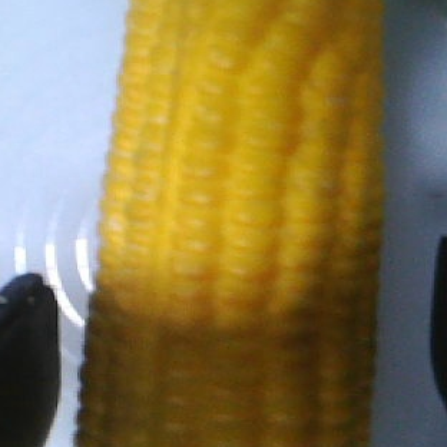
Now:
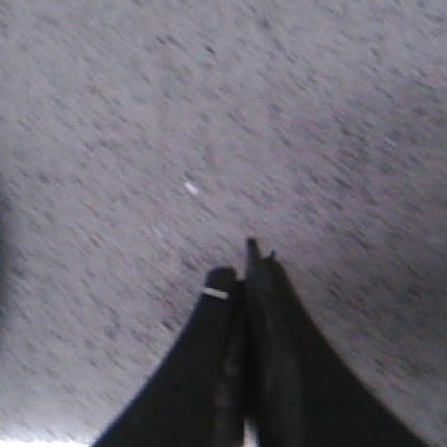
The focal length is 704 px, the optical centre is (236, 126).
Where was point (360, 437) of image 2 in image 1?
on the gripper
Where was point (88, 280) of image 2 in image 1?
out of view
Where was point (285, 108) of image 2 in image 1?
out of view
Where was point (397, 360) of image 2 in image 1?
out of view
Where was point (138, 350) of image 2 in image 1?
out of view
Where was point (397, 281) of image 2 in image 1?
out of view
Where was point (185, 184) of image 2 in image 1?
out of view
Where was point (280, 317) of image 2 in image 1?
on the gripper
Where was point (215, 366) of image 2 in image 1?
on the gripper
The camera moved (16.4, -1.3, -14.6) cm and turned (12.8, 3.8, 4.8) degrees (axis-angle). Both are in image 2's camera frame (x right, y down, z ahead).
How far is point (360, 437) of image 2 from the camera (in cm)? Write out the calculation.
Same point in image 1: it moves with the camera, so can't triangulate
Estimated depth: about 6.8 cm
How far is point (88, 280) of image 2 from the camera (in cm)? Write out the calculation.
Same point in image 1: out of view, so can't triangulate
Estimated depth: about 28.4 cm
